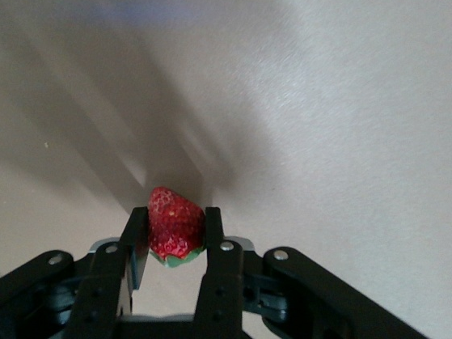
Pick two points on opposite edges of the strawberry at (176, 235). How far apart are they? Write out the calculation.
Physical span ~ 3.3 cm
Opposite edges: (176, 193), (176, 264)
Apparent span = 264 - 193 = 71 px
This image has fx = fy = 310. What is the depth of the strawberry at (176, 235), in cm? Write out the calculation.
Depth = focal length * physical span / apparent span = 310 * 3.3 / 71 = 14.4 cm
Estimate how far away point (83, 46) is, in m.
0.138
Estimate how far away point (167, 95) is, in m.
0.143
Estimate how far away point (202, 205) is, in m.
0.161
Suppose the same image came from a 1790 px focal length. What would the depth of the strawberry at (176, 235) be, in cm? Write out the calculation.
Depth = focal length * physical span / apparent span = 1790 * 3.3 / 71 = 83.2 cm
